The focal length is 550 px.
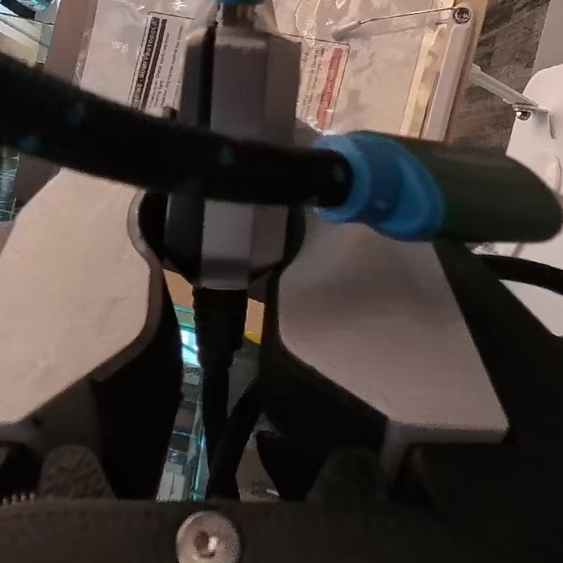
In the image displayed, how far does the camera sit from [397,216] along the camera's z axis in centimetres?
7.9

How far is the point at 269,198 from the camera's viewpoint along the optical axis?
69 mm

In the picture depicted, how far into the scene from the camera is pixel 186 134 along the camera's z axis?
59mm

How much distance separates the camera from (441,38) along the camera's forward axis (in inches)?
14.77

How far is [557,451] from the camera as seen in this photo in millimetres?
71

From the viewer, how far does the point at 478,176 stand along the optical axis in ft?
0.27

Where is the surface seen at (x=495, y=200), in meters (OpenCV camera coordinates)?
(0.030, -0.013, 0.081)

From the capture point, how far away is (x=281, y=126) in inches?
3.25

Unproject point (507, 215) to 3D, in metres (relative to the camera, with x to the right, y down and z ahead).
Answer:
(0.032, -0.011, 0.083)

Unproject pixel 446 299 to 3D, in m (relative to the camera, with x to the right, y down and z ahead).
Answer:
(0.024, 0.001, 0.086)

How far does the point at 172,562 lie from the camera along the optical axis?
0.179 ft

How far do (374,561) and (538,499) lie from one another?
2.1 centimetres

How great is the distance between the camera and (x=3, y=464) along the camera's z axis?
0.06 meters
